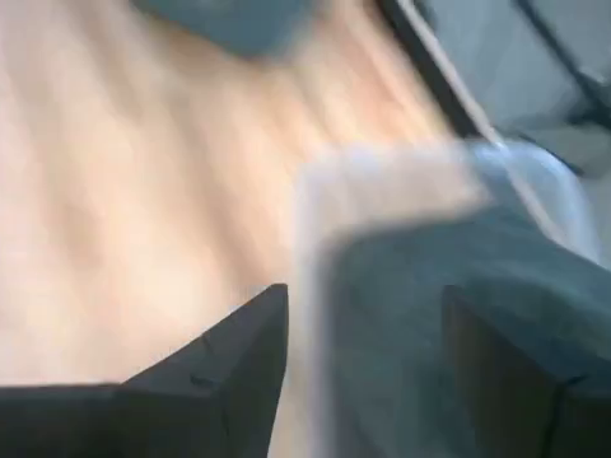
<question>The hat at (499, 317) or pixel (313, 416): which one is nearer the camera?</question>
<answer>the hat at (499, 317)</answer>
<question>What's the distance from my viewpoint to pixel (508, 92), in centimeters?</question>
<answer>143.0cm</answer>
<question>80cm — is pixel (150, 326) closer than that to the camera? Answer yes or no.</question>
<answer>yes</answer>
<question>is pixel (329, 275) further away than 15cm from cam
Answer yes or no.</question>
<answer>yes</answer>
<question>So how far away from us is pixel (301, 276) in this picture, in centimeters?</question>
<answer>38.4cm</answer>
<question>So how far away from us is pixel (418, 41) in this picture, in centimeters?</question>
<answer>44.9cm</answer>
